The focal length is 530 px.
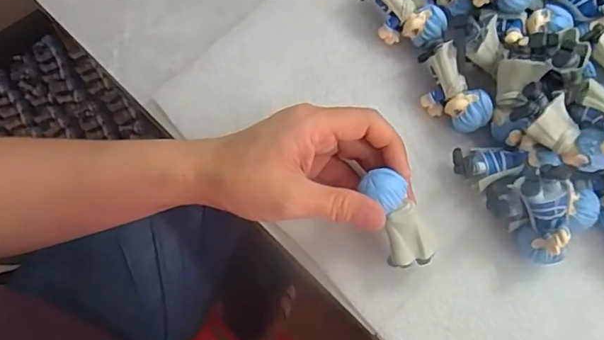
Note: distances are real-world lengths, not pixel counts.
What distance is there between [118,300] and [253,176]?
312mm

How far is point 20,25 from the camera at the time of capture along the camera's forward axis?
114.0 centimetres

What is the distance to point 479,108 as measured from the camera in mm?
329

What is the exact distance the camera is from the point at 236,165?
28.7 cm

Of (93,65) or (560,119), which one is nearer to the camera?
(560,119)

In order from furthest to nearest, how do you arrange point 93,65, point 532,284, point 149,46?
point 93,65 → point 149,46 → point 532,284

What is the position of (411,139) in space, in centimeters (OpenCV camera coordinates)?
(7.2, -2.0, 35.1)

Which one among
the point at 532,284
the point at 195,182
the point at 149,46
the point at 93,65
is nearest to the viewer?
the point at 195,182

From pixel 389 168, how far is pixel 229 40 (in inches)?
5.70

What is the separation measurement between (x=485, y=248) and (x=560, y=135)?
8.2 cm

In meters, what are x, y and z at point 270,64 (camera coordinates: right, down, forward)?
(-0.021, -0.071, 0.357)

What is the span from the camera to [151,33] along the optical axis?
14.64 inches

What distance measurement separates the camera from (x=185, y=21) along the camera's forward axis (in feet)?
1.216

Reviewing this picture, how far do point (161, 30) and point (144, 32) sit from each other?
13mm

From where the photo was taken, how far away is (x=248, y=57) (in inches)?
14.05

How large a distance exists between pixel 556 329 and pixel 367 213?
14.3 centimetres

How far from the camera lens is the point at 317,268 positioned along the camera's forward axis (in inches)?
12.99

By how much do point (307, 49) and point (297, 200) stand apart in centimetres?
12.5

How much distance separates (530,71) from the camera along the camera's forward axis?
0.317 m

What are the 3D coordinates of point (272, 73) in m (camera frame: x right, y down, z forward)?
(-0.020, -0.065, 0.356)

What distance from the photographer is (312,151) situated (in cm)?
29.1

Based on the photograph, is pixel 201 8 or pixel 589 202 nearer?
pixel 589 202

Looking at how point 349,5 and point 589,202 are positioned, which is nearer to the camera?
point 589,202
